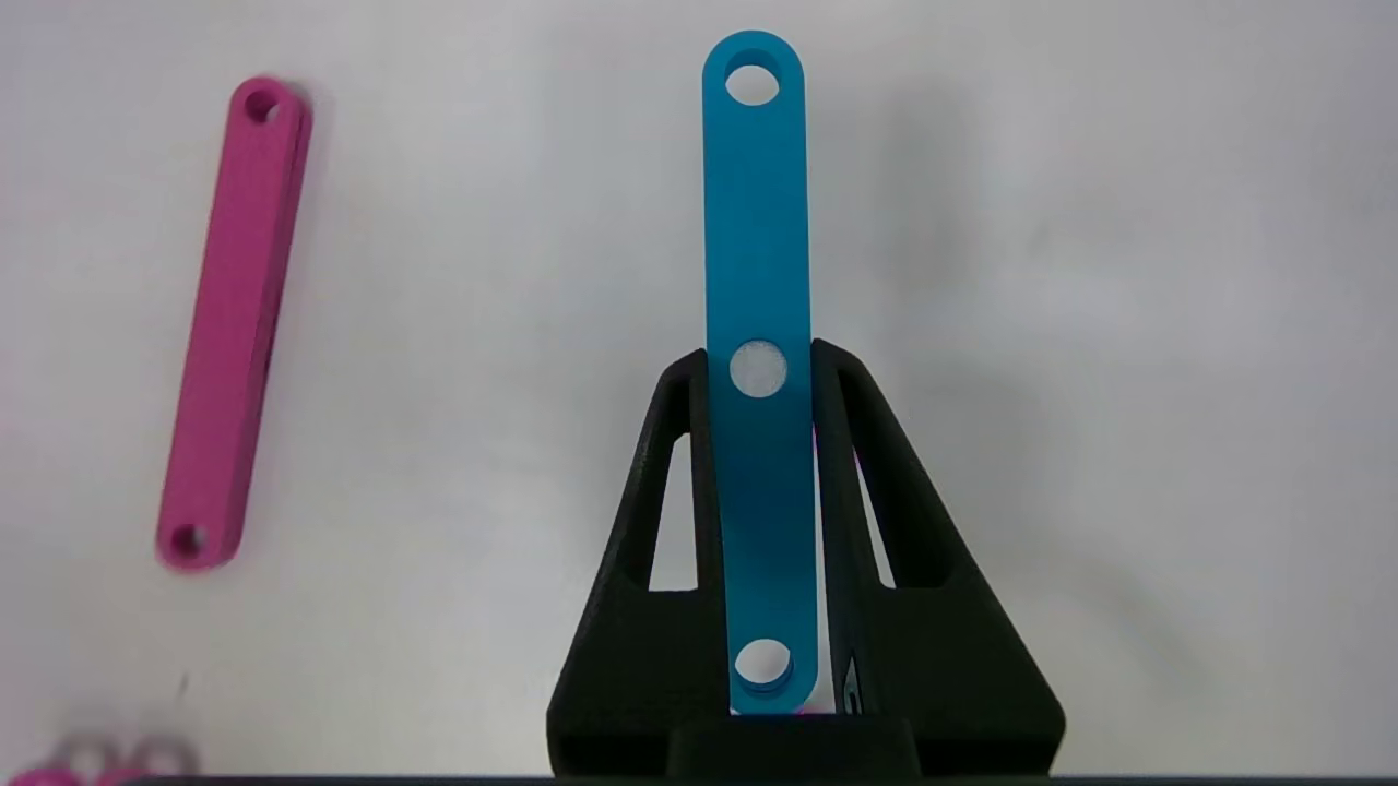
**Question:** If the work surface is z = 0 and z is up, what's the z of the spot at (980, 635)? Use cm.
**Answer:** about 9.9 cm

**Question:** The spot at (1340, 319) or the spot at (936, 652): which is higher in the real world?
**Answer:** the spot at (936, 652)

